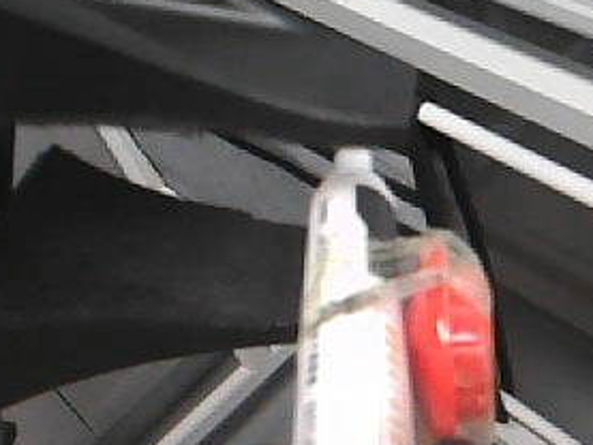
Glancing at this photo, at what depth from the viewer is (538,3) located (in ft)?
1.188

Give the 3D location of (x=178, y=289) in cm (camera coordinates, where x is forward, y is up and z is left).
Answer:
(18.6, -1.2, 2.1)

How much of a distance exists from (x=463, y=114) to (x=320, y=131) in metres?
0.319

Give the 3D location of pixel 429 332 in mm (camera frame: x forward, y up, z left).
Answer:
(129, -14, -17)

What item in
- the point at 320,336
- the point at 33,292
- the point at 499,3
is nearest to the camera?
the point at 320,336

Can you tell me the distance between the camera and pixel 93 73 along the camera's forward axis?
6.14 inches

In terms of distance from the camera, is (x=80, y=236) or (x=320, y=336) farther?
(x=80, y=236)

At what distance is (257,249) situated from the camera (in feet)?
0.623

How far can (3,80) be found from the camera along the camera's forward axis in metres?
0.159

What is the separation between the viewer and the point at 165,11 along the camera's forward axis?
0.163m

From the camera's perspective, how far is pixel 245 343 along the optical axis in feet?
0.608

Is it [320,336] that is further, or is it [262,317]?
[262,317]

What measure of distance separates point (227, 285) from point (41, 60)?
0.052m

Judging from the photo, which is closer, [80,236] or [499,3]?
[80,236]

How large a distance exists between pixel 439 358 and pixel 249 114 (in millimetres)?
51

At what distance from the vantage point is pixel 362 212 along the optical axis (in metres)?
0.156

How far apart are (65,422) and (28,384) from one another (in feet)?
3.128

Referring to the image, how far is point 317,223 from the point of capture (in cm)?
15.7

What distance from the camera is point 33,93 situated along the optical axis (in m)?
0.160

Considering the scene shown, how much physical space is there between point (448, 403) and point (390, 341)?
0.035 feet

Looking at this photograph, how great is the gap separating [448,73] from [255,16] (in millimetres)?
280

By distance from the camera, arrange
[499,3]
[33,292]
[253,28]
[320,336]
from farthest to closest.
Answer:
1. [499,3]
2. [33,292]
3. [253,28]
4. [320,336]

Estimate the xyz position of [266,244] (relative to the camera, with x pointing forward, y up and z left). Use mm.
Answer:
(190, -4, 5)
